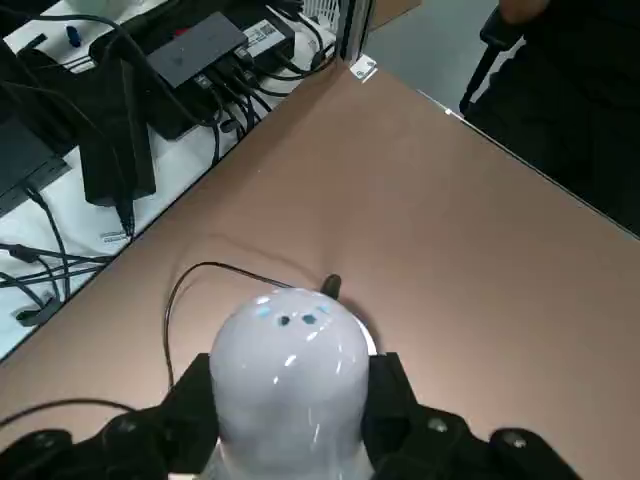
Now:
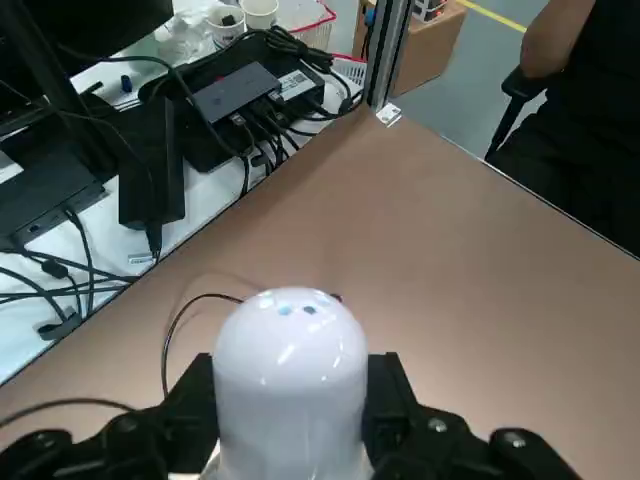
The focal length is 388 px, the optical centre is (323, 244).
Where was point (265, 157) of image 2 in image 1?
[235, 121]
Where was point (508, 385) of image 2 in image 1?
[478, 343]
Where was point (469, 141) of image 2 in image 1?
[447, 80]
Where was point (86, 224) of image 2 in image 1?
[51, 201]
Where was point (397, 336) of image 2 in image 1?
[375, 302]
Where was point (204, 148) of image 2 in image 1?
[169, 114]
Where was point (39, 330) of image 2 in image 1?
[17, 317]
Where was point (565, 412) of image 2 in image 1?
[528, 364]
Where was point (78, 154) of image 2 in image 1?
[30, 125]
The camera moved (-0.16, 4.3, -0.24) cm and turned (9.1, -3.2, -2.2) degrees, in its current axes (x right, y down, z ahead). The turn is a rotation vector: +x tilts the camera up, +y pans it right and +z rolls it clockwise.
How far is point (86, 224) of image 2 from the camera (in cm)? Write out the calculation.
Match in image 1: (51, 201)
Lens distortion: small
Corrected for the turn = (51, 201) rotated by (-9.1, 3.2, 2.2) degrees = (84, 254)
Shift in y = 254 − 224 = 30 px
Pixels from centre = 254 − 244 = 10 px
Depth = (focal length × move down − pixels from centre × move ahead) ÷ shift = (388 × 4.3 − 10 × (-0.24)) ÷ 30 = (1668.4 − (-2.4)) ÷ 30 = 1670.8 ÷ 30 = 55.7 cm
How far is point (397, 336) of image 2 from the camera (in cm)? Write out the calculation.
Match in image 1: (375, 302)
Lens distortion: small
Corrected for the turn = (375, 302) rotated by (-9.1, 3.2, 2.2) degrees = (396, 370)
Shift in y = 370 − 336 = 34 px
Pixels from centre = 370 − 244 = 126 px
Depth = (focal length × move down − pixels from centre × move ahead) ÷ shift = (388 × 4.3 − 126 × (-0.24)) ÷ 34 = (1668.4 − (-30.24)) ÷ 34 = 1698.64 ÷ 34 = 50.0 cm
